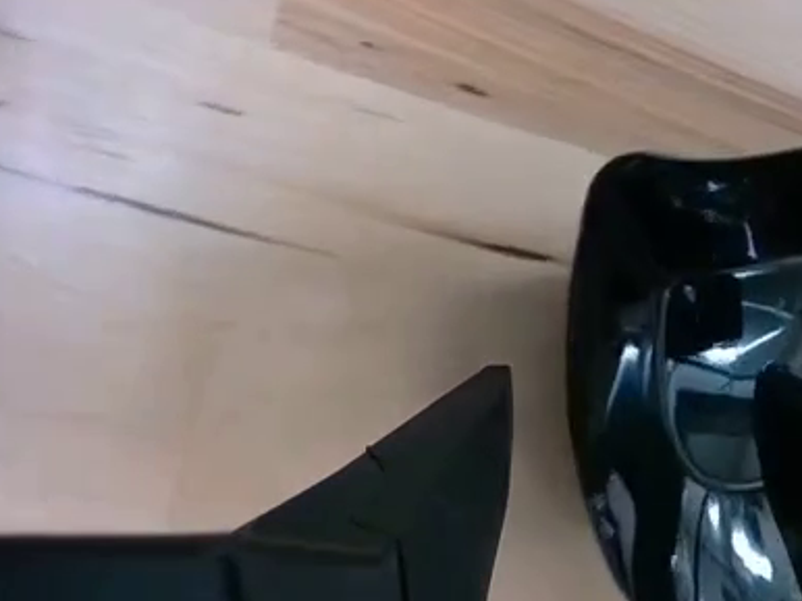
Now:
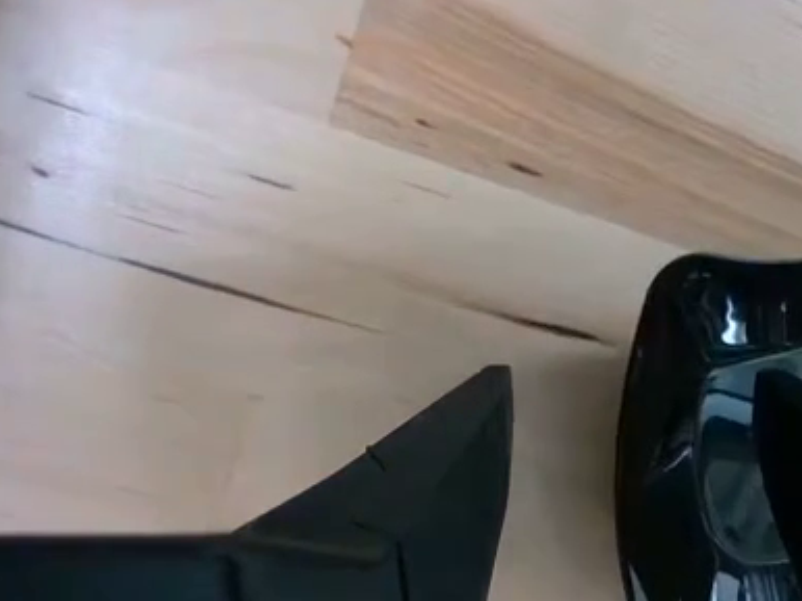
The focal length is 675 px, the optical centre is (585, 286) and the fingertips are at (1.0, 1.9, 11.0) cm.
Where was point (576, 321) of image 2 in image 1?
[530, 242]
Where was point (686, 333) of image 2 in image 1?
[633, 242]
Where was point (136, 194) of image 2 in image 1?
[85, 122]
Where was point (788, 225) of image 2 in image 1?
[741, 140]
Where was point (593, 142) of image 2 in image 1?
[542, 62]
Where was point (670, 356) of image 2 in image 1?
[616, 265]
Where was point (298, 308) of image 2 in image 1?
[253, 235]
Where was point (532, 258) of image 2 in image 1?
[483, 180]
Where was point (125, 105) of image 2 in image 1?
[72, 33]
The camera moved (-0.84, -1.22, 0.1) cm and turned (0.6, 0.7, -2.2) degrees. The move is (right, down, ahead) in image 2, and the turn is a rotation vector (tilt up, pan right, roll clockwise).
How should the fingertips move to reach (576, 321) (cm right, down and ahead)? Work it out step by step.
Same point in image 1: (530, 242)
Lens distortion: small
Without the rotation = (530, 242) rotated by (-0.6, -0.7, 2.2) degrees = (523, 247)
Disparity in y = 247 - 321 = -74 px
Pixels from centre = 247 - 286 = -39 px
Depth = (focal length · move down - pixels from centre · move ahead) / disparity = (675 · (-1.22) - (-39) · 0.1) / (-74) = (-823.5 - (-3.9)) / (-74) = -819.6 / (-74) = 11.1 cm
Right of the camera = (x - centre x) · depth / focal length = (576 - 585) · 11.1 / 675 = -0.1 cm
Down from the camera = (y - centre y) · depth / focal length = (321 - 286) · 11.1 / 675 = 0.6 cm
From the fingertips = (right, down, depth) - fingertips = (-0.1, 0.6, 11.1) - (1.0, 1.9, 11.0) = (-1.1, -1.3, 0.1) cm
Would closing now pinch that exact spot? maybe
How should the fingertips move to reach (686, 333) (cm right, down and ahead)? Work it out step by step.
Same point in image 1: (633, 242)
Lens distortion: small
Without the rotation = (633, 242) rotated by (-0.6, -0.7, 2.2) degrees = (626, 251)
Disparity in y = 251 - 333 = -82 px
Pixels from centre = 251 - 286 = -35 px
Depth = (focal length · move down - pixels from centre · move ahead) / disparity = (675 · (-1.22) - (-35) · 0.1) / (-82) = (-823.5 - (-3.5)) / (-82) = -820 / (-82) = 10.0 cm
Right of the camera = (x - centre x) · depth / focal length = (686 - 585) · 10.0 / 675 = 1.5 cm
Down from the camera = (y - centre y) · depth / focal length = (333 - 286) · 10.0 / 675 = 0.7 cm
From the fingertips = (right, down, depth) - fingertips = (1.5, 0.7, 10.0) - (1.0, 1.9, 11.0) = (0.5, -1.2, -1.0) cm
Would closing now pinch that exact spot? maybe
